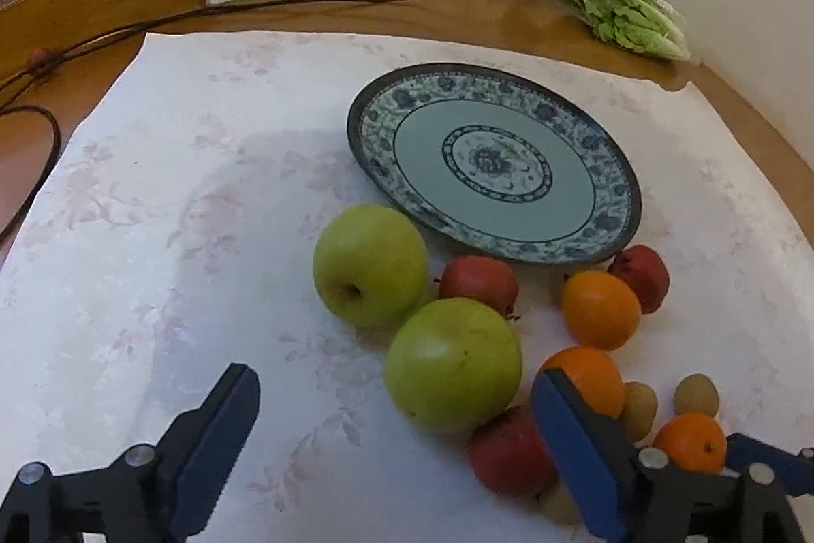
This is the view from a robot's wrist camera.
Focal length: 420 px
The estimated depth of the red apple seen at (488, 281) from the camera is 15 cm.
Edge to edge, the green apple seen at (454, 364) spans 4 cm.
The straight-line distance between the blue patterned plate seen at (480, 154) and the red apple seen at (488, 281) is 11 cm.
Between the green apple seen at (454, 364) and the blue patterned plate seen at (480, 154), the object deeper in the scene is the blue patterned plate.
